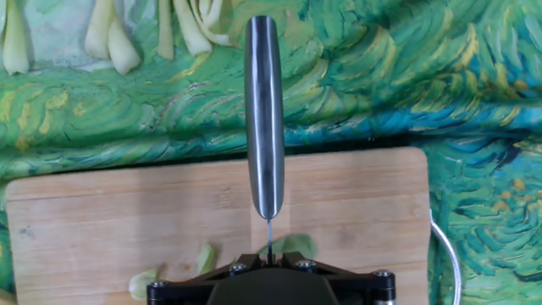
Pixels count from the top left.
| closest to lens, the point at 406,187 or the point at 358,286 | point at 358,286 |
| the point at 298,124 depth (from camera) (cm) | 30.2 |
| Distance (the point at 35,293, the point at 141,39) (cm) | 22.2 |
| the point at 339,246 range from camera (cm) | 31.2 |
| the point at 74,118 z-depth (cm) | 31.7 |
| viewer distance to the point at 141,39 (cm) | 31.8 |
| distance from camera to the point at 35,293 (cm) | 30.5 |
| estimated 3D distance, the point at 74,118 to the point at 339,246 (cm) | 24.1 |
